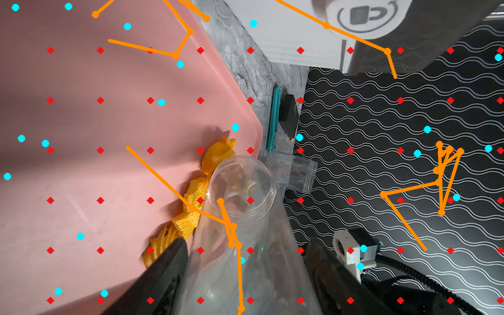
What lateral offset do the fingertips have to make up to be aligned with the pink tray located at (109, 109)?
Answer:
87 mm to the left
